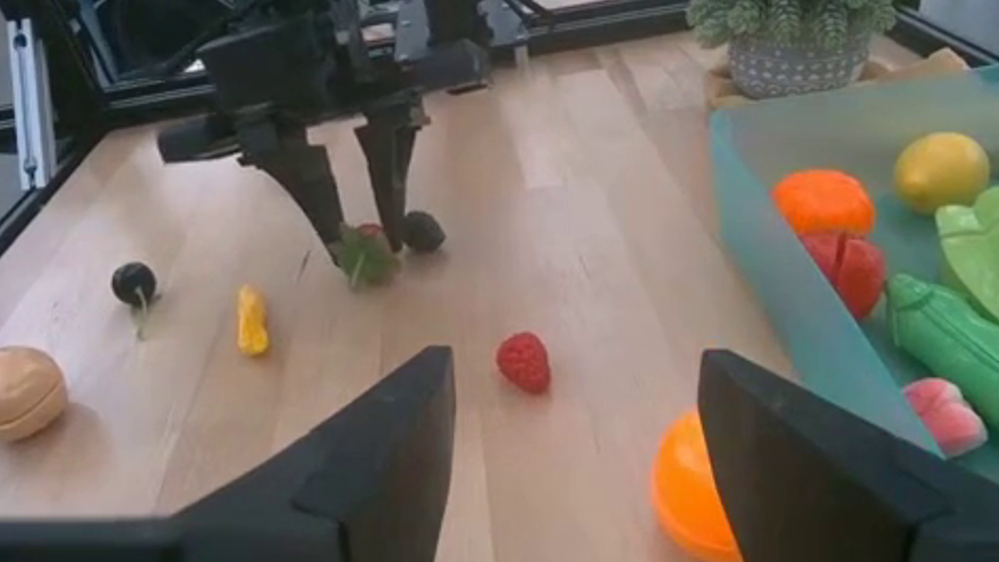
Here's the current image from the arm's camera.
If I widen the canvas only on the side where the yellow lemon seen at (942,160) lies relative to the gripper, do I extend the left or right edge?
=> right
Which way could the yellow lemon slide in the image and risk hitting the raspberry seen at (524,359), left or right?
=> left
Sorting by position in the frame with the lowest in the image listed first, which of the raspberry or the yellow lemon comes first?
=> the raspberry
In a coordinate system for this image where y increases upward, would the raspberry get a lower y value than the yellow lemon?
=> yes
